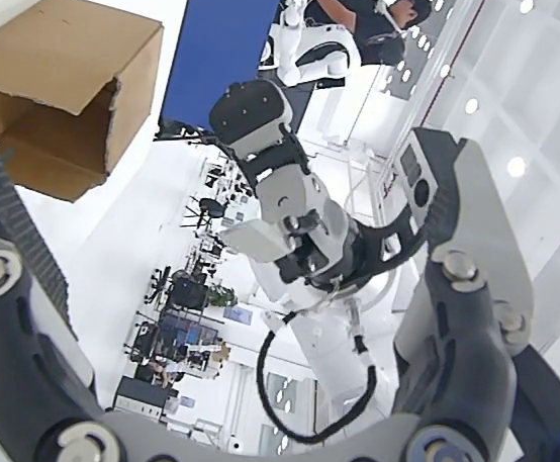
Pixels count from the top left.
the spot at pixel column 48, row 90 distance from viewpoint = 25 cm
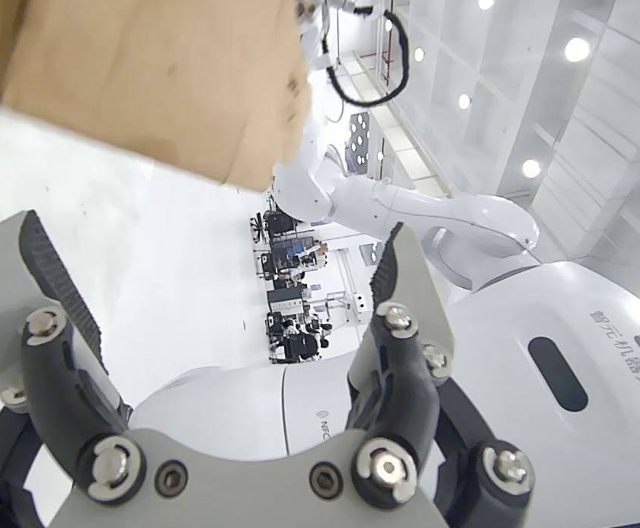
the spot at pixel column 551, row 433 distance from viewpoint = 36 cm
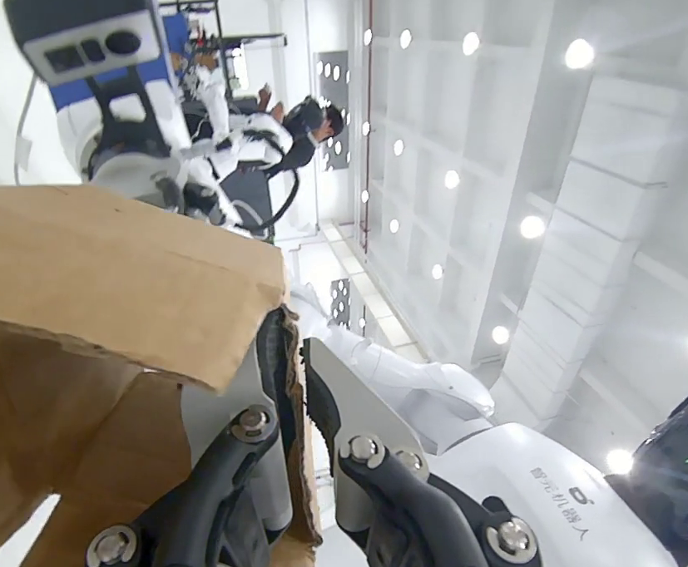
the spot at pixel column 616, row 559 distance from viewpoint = 32 cm
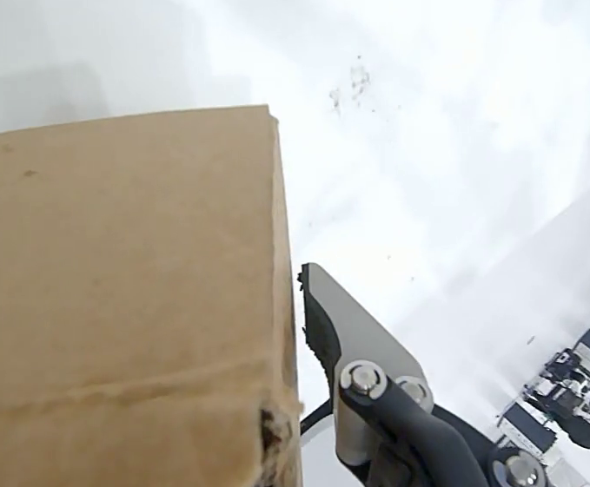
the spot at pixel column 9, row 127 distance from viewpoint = 13 cm
